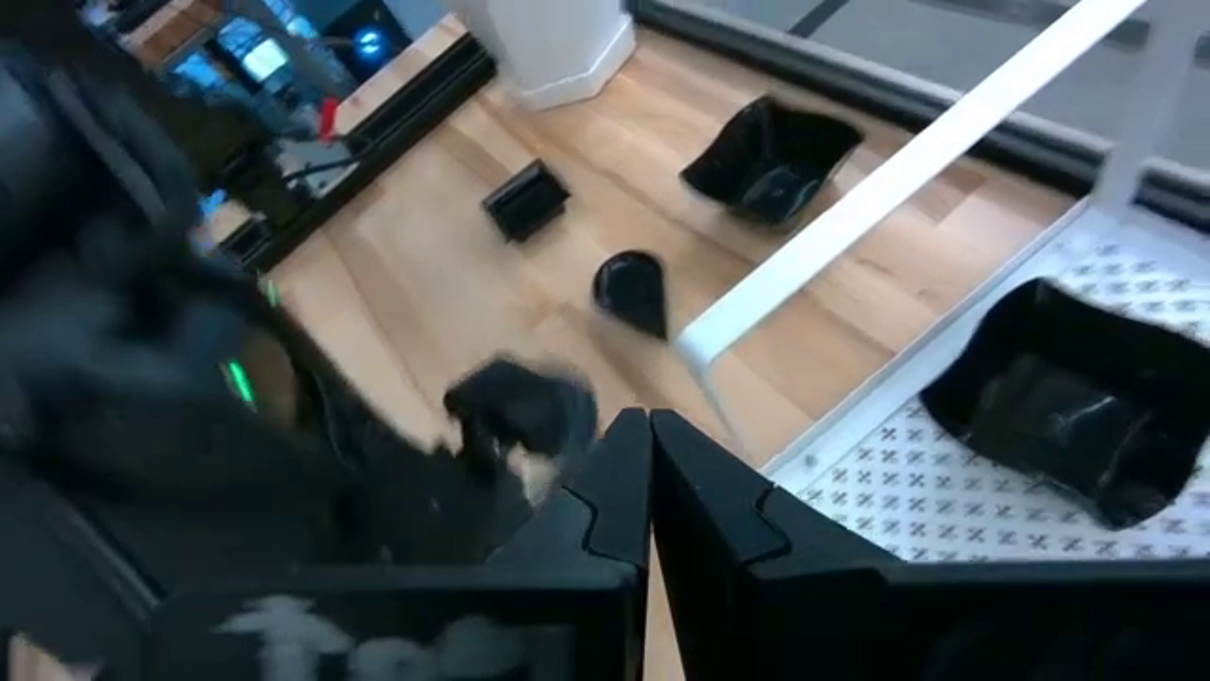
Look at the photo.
**Question:** Which one is closer up, the white tray or the teardrop?
A: the white tray
B: the teardrop
**Answer:** A

**Question:** Would you mind estimating how wide the square plate is?
A: 7.8 centimetres
B: 15.4 centimetres
C: 10.9 centimetres
**Answer:** A

**Question:** If I'm looking through this camera, how far away is the square plate?
A: 41.6 centimetres
B: 13.3 centimetres
C: 19.5 centimetres
D: 28.5 centimetres
**Answer:** A

**Question:** From the teardrop seen at (634, 288), how far is the white tray seen at (889, 473)?
A: 10.0 centimetres
B: 18.5 centimetres
**Answer:** B

